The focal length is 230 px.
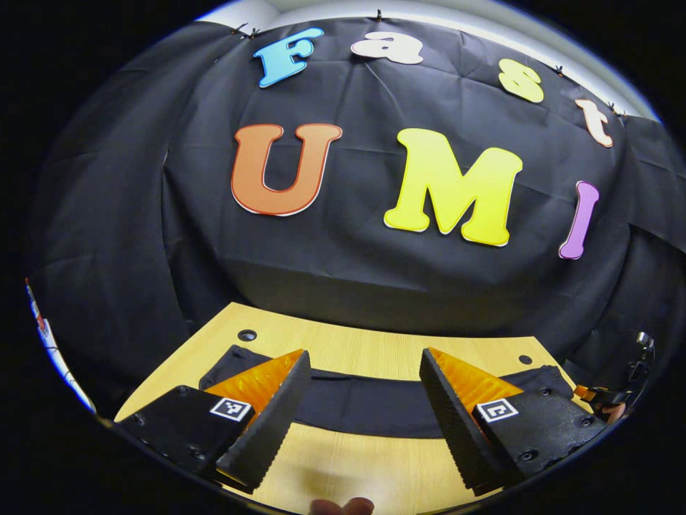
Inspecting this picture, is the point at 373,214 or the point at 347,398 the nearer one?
the point at 347,398

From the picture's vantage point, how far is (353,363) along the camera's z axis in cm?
50.4

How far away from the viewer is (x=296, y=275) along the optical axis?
615 millimetres

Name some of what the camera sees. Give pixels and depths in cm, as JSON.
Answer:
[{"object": "jeans", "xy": [374, 408], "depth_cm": 35.1}, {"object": "table", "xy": [374, 343], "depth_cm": 59.2}]

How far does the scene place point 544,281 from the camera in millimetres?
517

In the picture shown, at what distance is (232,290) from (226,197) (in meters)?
0.340

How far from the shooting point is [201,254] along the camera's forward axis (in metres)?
0.655

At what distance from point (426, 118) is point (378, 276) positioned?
1.613 ft

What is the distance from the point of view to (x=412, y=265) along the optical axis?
22.36 inches

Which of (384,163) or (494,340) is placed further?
(494,340)

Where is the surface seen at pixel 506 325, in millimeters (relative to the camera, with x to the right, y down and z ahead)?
(543, 263, 592)

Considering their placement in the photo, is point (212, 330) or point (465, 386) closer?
point (465, 386)

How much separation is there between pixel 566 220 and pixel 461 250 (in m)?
0.352

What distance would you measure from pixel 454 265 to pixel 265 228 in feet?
1.681

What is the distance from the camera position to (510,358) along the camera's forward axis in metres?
0.494

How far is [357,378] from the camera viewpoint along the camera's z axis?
1.434 ft

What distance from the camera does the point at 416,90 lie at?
1.393ft

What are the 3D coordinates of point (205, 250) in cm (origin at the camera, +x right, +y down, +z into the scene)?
(-44.4, -2.6, 64.0)
